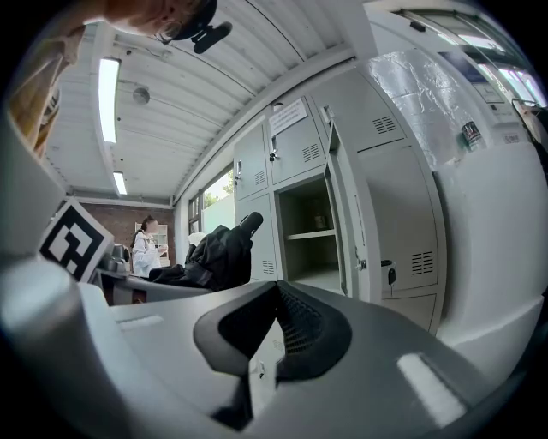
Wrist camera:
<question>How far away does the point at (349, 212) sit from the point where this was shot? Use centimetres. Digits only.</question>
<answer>27</answer>
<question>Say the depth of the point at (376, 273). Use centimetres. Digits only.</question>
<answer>15</answer>
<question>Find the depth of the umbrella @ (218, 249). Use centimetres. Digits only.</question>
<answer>17</answer>
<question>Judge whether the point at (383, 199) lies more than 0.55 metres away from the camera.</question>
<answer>No.</answer>
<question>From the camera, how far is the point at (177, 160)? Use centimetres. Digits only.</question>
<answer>223</answer>
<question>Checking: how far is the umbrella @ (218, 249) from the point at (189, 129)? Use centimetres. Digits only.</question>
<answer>238</answer>
